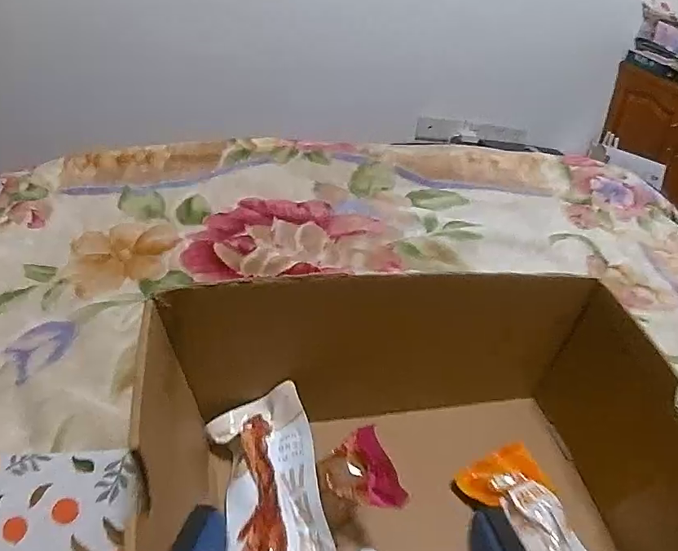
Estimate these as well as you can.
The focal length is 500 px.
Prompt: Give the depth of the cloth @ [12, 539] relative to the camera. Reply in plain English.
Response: Around 25 centimeters.

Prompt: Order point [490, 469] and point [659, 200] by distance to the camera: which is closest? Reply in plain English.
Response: Closer: point [490, 469]

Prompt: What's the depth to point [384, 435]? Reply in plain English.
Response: 35 centimeters from the camera.

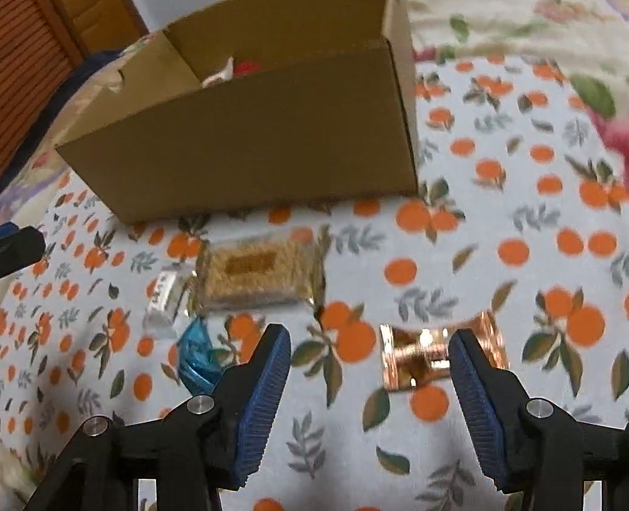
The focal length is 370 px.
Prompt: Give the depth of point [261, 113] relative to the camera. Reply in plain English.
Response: Around 22 centimeters.

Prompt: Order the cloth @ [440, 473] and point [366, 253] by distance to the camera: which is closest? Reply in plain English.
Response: Closer: the cloth @ [440, 473]

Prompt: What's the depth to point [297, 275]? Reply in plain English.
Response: 24 centimeters from the camera.

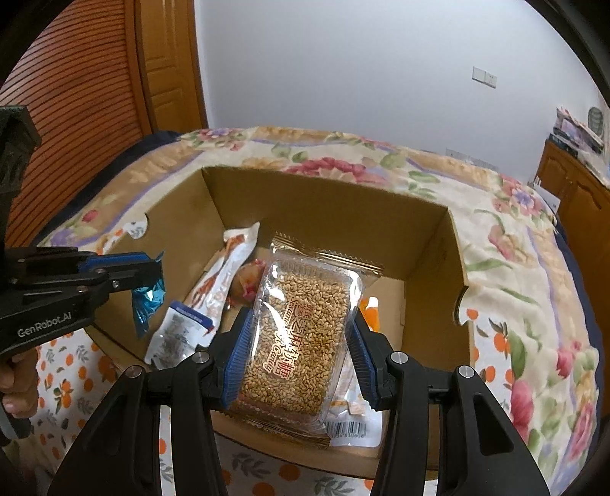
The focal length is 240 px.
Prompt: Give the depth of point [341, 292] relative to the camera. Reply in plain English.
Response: Around 11 centimeters.

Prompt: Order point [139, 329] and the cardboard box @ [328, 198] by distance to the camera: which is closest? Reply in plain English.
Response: Closer: point [139, 329]

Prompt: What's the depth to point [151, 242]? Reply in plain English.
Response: 22 centimeters from the camera.

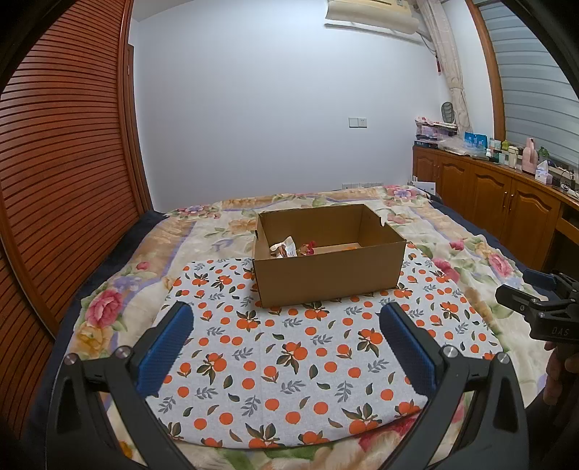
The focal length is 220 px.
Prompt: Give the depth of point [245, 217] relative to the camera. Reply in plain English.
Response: Around 101 centimeters.

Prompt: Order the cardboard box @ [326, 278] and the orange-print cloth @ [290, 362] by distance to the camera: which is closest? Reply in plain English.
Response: Closer: the orange-print cloth

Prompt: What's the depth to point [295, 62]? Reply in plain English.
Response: 143 centimeters from the camera.

